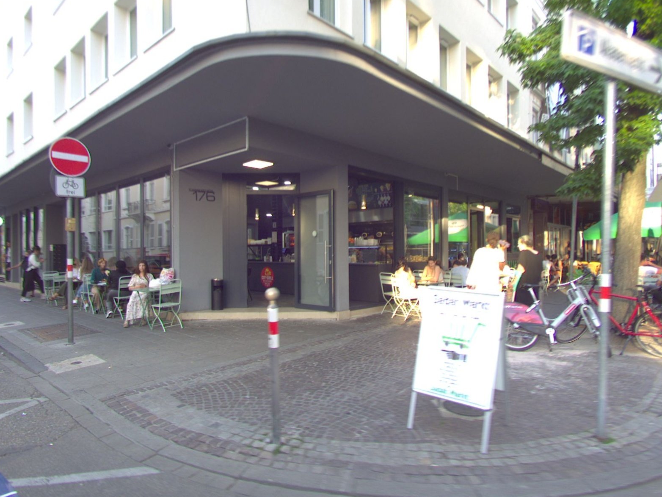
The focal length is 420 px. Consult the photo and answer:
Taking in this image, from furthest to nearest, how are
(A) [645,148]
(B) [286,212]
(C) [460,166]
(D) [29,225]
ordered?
(D) [29,225] > (B) [286,212] > (C) [460,166] > (A) [645,148]

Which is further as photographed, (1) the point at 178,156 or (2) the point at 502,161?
(2) the point at 502,161

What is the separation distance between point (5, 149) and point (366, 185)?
1659 centimetres

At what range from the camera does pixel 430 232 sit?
17980mm

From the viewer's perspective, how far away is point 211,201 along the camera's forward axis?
28.2 feet

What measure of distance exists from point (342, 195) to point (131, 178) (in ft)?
16.1

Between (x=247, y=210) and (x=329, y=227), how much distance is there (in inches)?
74.8

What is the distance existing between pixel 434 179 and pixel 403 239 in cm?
219

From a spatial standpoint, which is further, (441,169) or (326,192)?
(441,169)

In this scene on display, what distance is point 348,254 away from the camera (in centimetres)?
841

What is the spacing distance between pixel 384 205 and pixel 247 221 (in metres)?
4.24

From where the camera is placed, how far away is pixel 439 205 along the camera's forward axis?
11.5 m

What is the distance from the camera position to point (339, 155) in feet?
27.2

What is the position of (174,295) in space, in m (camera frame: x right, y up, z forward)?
(-3.04, -0.88, 8.02)

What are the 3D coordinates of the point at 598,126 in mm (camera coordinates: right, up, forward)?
(4042, 1784, 6606)

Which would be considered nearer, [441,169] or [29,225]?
[441,169]

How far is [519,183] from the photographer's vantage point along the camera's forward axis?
13.6 meters

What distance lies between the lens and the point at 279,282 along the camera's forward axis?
12081 millimetres

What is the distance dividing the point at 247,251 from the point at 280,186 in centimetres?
250

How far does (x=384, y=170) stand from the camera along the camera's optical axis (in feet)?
31.1

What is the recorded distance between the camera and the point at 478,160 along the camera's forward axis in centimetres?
1019

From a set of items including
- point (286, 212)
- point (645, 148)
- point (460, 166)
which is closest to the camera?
point (645, 148)

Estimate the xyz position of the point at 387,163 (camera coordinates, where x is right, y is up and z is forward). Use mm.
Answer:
(1249, 1836, 9468)
